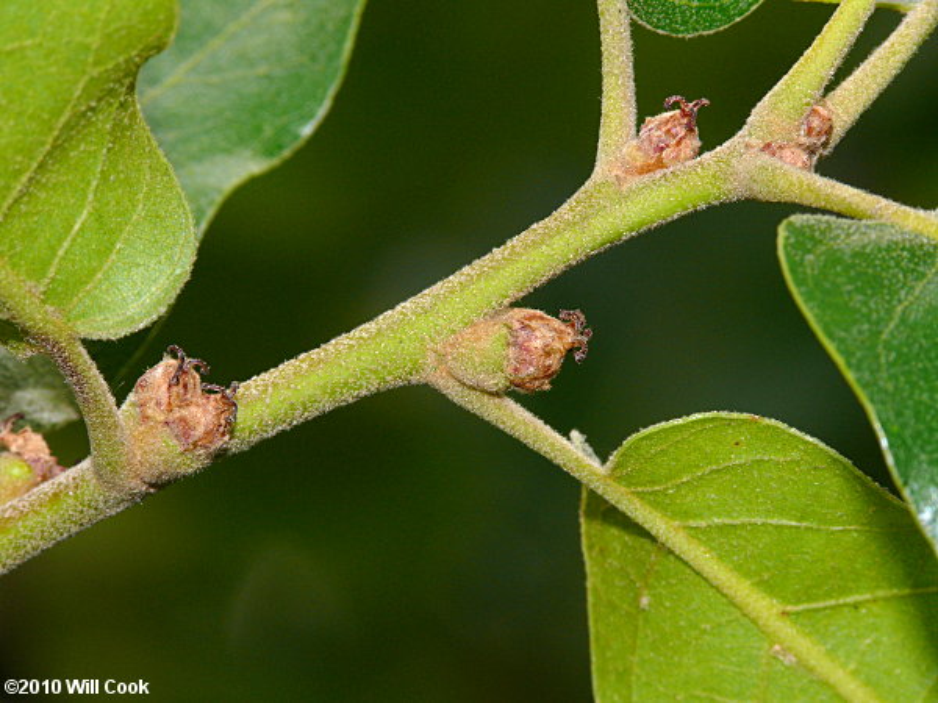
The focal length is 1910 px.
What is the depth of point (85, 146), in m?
0.054
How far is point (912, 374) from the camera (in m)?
0.051
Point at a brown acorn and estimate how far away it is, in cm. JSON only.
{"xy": [515, 349], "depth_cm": 5.7}
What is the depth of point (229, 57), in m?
0.066
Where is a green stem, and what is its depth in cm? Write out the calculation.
Location: (471, 299)
Endpoints: (232, 439), (733, 153)
Size in the image = sqrt((733 - 232)^2 + (439 - 153)^2) = 577 px
Actual size ≈ 1.7 cm
Depth = focal length * actual size / size in the image = 1910 * 1.7 / 577 = 5.6 cm
